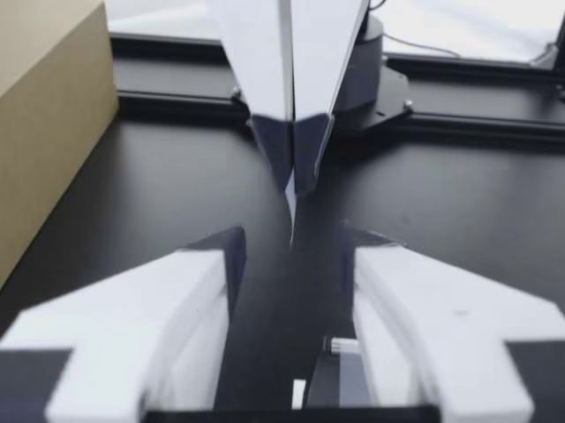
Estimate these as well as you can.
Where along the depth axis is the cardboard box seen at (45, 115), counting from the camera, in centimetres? approx. 44.9 cm
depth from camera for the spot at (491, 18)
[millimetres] approx. 868 mm
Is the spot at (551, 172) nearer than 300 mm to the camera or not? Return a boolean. false
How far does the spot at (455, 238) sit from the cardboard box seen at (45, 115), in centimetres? approx. 35.1 cm
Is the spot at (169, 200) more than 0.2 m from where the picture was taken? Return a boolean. true
